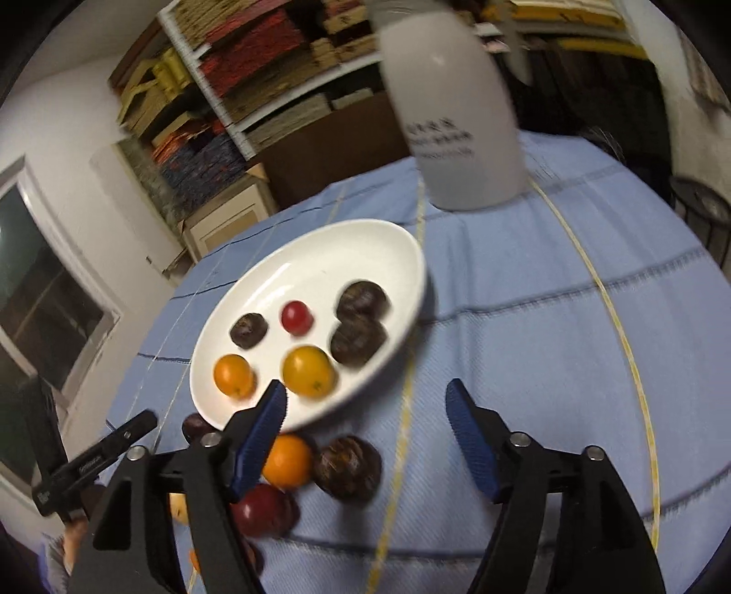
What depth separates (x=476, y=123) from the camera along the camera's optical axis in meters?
0.217

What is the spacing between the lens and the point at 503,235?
24.7cm

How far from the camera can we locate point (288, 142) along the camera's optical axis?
98.1cm

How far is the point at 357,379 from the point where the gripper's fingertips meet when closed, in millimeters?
30

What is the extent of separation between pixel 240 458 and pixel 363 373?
0.328 feet

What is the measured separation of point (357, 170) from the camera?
1024 millimetres

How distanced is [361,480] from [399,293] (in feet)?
0.486

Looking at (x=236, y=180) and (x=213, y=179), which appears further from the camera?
(x=213, y=179)

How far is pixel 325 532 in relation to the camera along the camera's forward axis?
132mm

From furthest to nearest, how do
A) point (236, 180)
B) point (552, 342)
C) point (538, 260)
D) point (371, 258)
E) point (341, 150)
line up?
point (236, 180), point (341, 150), point (371, 258), point (538, 260), point (552, 342)

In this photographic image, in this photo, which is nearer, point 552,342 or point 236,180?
point 552,342

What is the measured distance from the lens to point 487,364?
0.169 metres

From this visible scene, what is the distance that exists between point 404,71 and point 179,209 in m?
1.641

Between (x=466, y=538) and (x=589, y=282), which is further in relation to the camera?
(x=589, y=282)

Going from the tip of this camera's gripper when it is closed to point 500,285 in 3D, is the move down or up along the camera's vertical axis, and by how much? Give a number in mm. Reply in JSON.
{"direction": "up", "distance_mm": 57}

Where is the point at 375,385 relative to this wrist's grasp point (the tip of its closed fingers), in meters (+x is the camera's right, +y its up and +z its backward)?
(0.004, -0.016, -0.067)

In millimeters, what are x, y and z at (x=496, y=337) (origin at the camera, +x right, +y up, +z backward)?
(88, -18, -179)

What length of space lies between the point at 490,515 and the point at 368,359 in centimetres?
12.5

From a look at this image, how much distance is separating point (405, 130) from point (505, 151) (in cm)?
11.6

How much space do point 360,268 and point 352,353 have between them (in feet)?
0.430

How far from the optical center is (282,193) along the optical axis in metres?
1.121

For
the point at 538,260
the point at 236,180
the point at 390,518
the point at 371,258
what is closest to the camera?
the point at 390,518

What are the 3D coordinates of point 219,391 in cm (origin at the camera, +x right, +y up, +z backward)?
(-14.3, -7.7, -23.8)

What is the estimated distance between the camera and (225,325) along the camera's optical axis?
0.309 m

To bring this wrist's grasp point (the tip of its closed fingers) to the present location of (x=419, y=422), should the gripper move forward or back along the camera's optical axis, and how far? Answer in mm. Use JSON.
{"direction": "forward", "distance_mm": 34}

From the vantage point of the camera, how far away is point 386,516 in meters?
0.128

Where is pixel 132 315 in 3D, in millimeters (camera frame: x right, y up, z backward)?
(-1177, -19, -1043)
